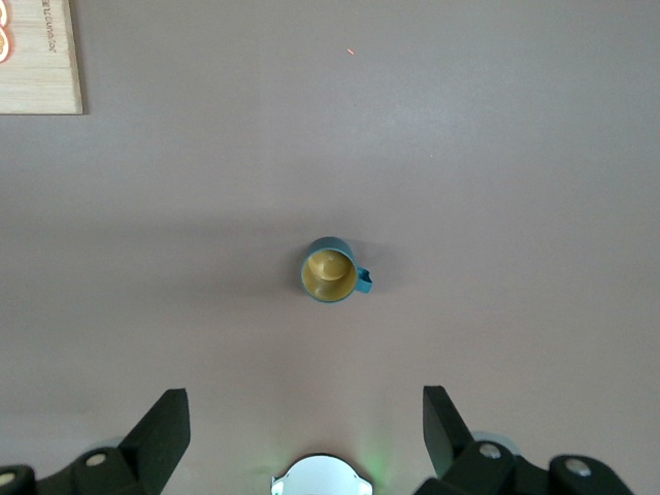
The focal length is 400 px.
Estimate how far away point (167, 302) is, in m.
0.68
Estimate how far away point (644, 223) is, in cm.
62.6
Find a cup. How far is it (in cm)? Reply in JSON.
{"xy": [331, 273], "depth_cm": 65.3}
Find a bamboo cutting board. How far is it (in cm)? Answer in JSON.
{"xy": [39, 83], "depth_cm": 58.8}
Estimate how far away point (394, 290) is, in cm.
66.6
